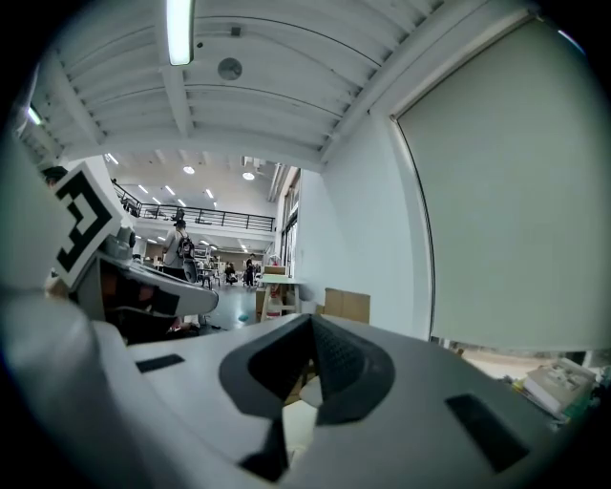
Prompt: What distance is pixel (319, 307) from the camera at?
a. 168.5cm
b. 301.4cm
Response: a.

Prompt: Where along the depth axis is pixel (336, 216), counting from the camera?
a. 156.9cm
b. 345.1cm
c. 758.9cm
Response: a.

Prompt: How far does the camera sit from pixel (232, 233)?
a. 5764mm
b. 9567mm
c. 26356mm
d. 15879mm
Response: a.

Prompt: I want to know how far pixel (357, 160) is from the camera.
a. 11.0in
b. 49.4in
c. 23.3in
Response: b.

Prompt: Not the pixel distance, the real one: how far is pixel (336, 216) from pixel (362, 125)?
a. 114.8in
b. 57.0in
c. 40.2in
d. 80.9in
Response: c.

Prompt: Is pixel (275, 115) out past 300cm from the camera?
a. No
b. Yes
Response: a.

